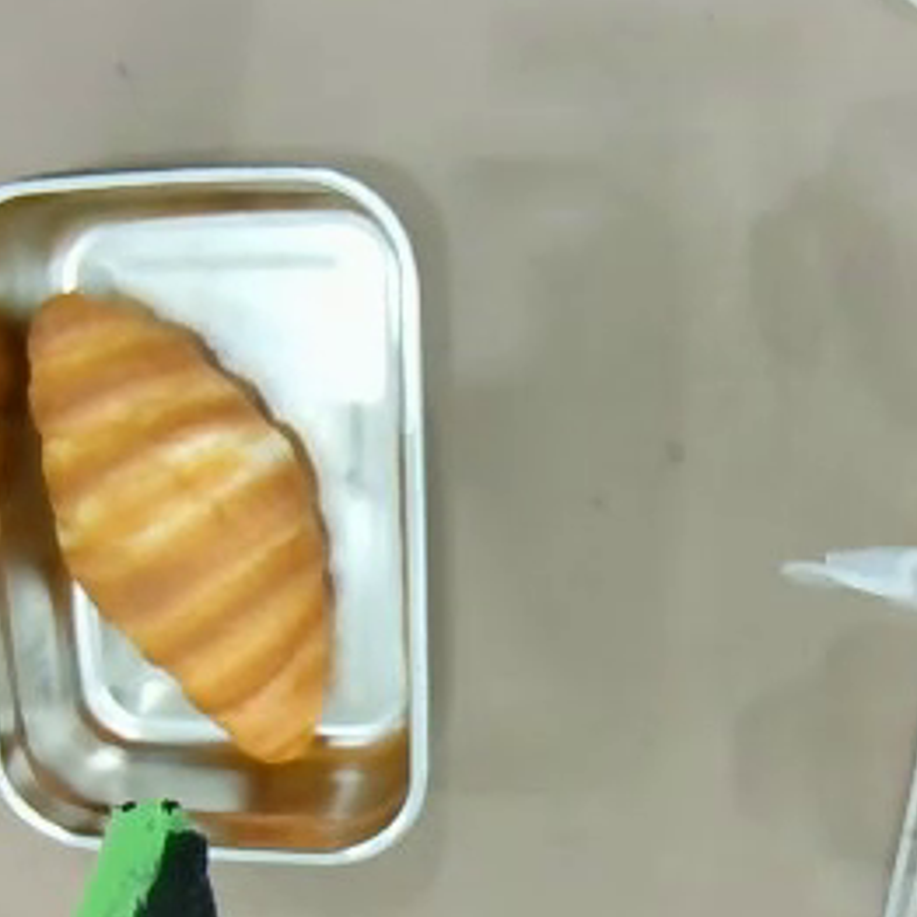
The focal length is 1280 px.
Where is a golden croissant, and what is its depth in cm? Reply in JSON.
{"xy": [183, 498], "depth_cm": 32.7}
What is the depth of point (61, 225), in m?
0.338
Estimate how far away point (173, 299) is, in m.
0.356
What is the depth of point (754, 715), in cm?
38.3
